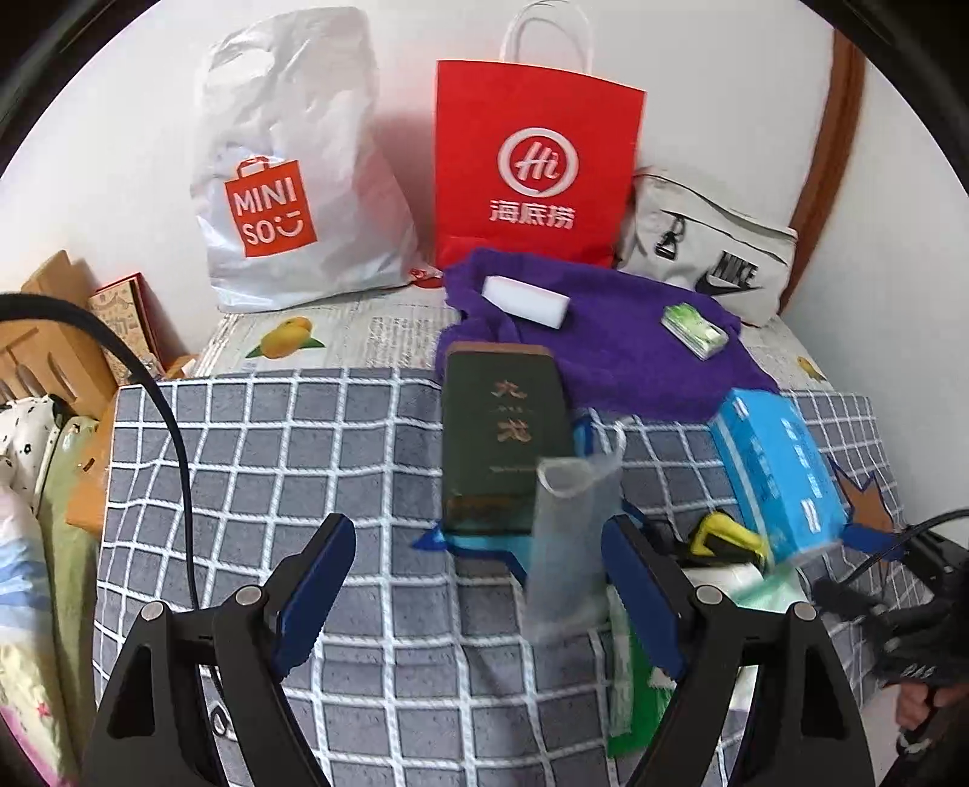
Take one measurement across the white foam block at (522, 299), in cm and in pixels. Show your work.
Physical size: about 8.3 cm
Opposite edges: (483, 287), (564, 313)
Apparent size = sqrt((564 - 483)^2 + (313 - 287)^2) = 85 px
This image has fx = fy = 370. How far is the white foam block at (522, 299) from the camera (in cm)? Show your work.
Distance = focal length * physical size / apparent size = 370 * 8.3 / 85 = 36.1 cm
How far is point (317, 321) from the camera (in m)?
0.368
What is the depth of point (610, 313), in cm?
40.6
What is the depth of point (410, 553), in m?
0.221
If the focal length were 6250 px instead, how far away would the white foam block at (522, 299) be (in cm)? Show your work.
Distance = focal length * physical size / apparent size = 6250 * 8.3 / 85 = 610.3 cm
